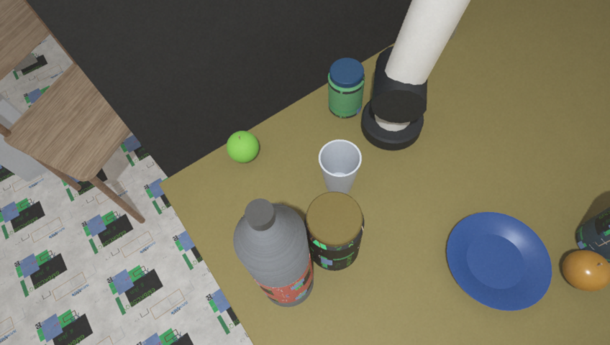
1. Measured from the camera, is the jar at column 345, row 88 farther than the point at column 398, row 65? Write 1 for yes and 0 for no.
1
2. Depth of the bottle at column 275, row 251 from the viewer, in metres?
approximately 0.435 m
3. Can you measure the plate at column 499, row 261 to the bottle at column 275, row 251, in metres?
approximately 0.434 m
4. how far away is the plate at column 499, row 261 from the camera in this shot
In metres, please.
approximately 0.668 m
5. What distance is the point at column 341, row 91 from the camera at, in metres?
approximately 0.747 m
